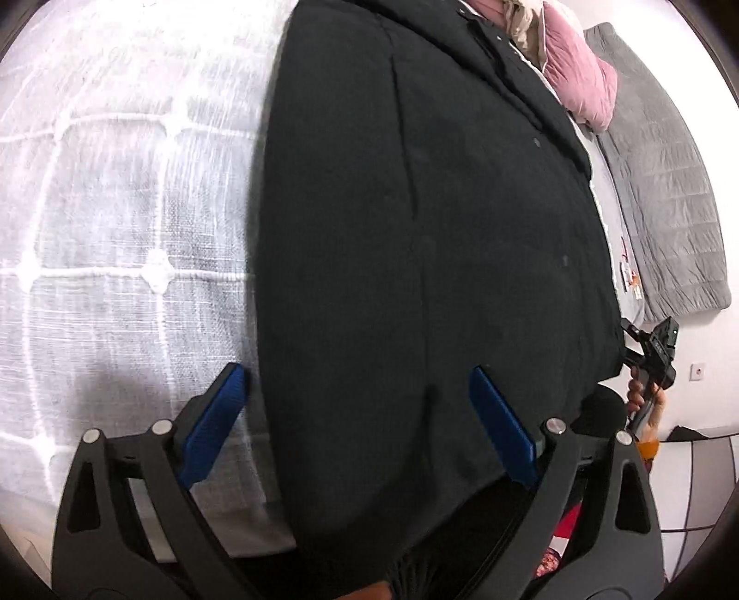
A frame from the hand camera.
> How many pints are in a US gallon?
There are 8 pints in a US gallon.
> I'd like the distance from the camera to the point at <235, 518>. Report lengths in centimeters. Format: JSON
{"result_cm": 9}
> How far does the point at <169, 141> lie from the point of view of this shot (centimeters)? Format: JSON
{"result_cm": 9}
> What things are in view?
Black garment, bed, pink pillow, grey headboard, grippers, a hand.
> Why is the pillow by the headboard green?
It isn't green; the pillow is pink.
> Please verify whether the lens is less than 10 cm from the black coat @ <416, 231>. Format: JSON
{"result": false}
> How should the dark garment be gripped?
Pinch a edge of the fabric gently and lift slowly so it doesn't bunch up or snag.
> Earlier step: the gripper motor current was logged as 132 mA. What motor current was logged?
132 mA.
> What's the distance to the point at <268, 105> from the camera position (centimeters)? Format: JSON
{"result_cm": 12}
